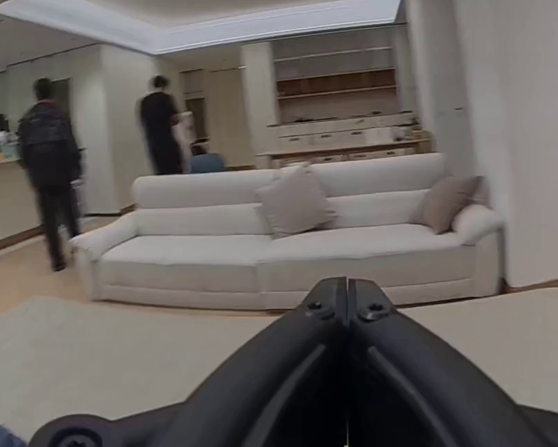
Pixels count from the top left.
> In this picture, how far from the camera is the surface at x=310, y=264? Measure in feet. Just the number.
7.0
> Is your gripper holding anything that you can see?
No, I can't see anything held in my gripper.
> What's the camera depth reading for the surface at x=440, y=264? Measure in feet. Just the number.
6.3
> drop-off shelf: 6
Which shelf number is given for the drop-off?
The drop-off shelf is number 6.
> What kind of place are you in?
I'm in a living room that opens onto a kitchen-like area.
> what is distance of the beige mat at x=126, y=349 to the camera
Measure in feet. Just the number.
3.6
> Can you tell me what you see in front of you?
I see a long white sofa with two cushions on it, a pale rug in front, and people in dark clothes in the background near shelves and drawers.
